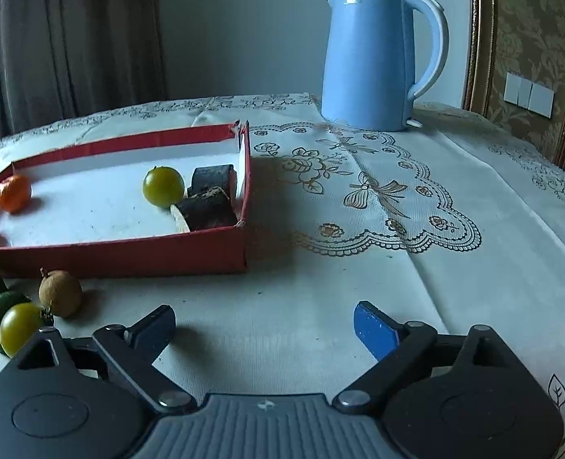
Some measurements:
true distance pixel [244, 383] to pixel [118, 111]: 64.0 cm
pixel [59, 252] camera depth: 15.0 cm
viewer distance to pixel [62, 210]: 23.8 cm
d(pixel [142, 1], pixel [62, 210]): 126.8 cm
distance from pixel [59, 252] to pixel [370, 290]: 19.2 cm
sensor-to-pixel [142, 1] distance: 95.0 cm
pixel [118, 111]/pixel [286, 193] farther from lens: pixel [118, 111]
